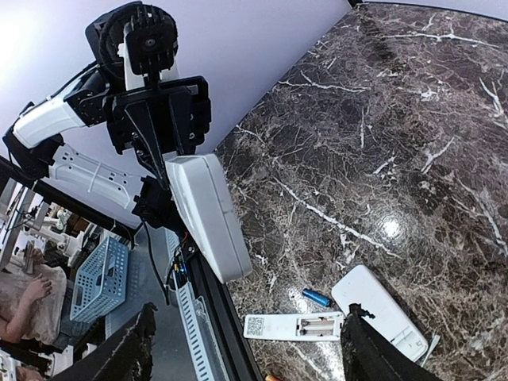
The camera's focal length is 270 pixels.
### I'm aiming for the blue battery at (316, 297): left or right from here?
Right, I think.

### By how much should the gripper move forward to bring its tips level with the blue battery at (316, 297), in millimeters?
170 mm from the fingertips.

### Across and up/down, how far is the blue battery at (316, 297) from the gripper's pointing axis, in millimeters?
Move the gripper 88 mm right and 173 mm down.

